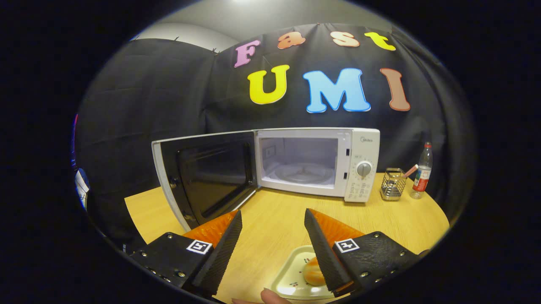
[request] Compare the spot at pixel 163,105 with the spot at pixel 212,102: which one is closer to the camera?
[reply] spot at pixel 163,105
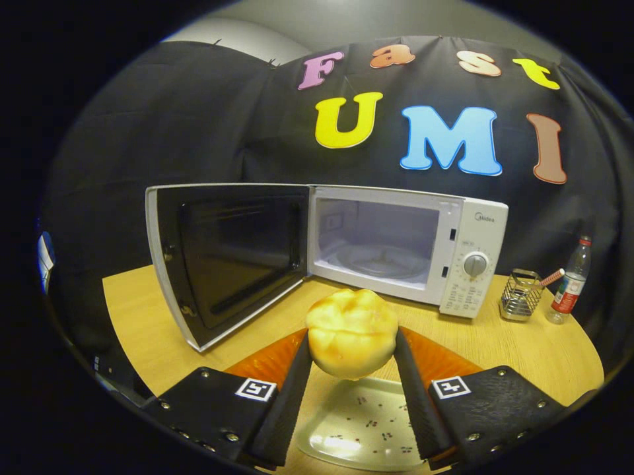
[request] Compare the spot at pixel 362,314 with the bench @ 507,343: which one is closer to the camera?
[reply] spot at pixel 362,314
